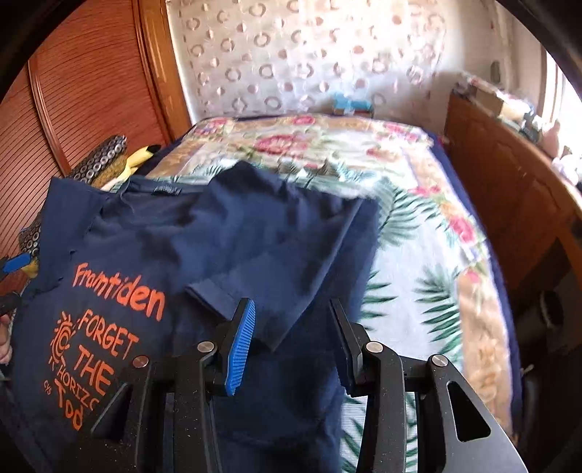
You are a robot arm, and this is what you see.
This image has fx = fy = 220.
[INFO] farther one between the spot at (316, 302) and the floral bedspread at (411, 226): The floral bedspread at (411, 226).
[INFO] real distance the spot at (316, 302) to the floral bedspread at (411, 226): 0.132m.
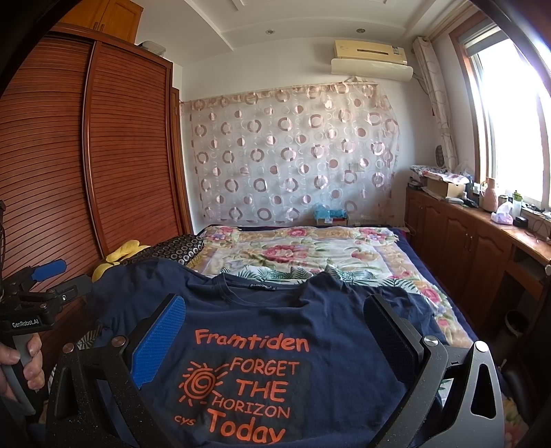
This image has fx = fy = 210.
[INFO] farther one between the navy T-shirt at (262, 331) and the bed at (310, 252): The bed.
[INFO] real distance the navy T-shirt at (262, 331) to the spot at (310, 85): 2.152m.
